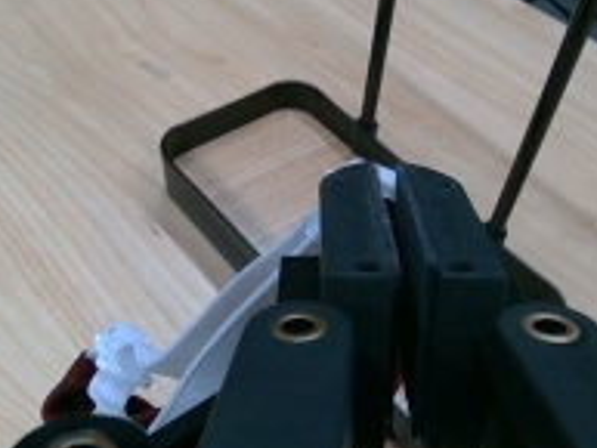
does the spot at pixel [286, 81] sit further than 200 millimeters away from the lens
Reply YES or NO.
YES
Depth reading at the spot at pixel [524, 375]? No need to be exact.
roughly 64 millimeters
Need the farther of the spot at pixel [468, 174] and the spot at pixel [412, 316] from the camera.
the spot at pixel [468, 174]
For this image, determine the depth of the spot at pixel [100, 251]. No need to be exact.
roughly 328 millimeters
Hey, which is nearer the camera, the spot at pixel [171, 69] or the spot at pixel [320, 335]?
the spot at pixel [320, 335]
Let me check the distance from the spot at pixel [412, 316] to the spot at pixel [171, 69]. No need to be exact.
roughly 368 millimeters
